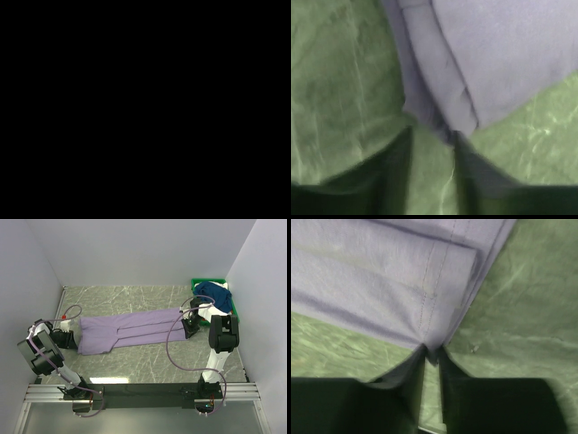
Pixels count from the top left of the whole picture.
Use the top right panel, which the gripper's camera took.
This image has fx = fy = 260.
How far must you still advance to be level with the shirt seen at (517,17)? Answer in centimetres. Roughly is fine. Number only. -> 7
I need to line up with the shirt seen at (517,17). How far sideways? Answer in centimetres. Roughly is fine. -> right 5
